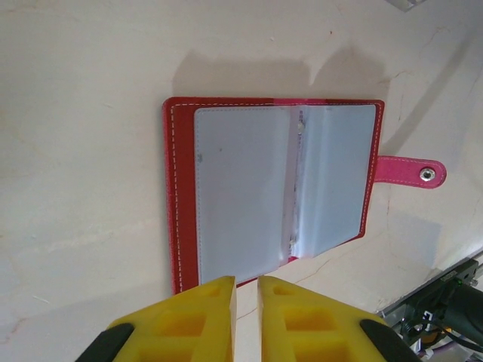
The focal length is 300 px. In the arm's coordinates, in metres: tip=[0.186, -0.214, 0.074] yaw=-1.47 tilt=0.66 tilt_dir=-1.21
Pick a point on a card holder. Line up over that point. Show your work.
Card holder: at (270, 177)
Going straight down, the gripper lands at: (175, 231)
Offset right in the picture ~ 0.054 m
Offset up in the picture ~ 0.016 m
Picture right, in the arm's axes = (cos(yaw), sin(yaw)) = (cos(-1.47), sin(-1.47)) = (0.101, -0.995)
Picture up, in the arm's axes = (-sin(yaw), cos(yaw)) = (0.995, 0.101)
Move = offset right * picture right + offset up * picture up = 0.054 * (0.101, -0.995) + 0.016 * (0.995, 0.101) = (0.021, -0.052) m
New position = tip + move = (0.186, -0.214) + (0.021, -0.052) = (0.207, -0.266) m
Length of the move = sqrt(0.021**2 + (-0.052)**2) = 0.056 m
Lined up already (within 0.02 m)? 0.056 >= 0.02, so no
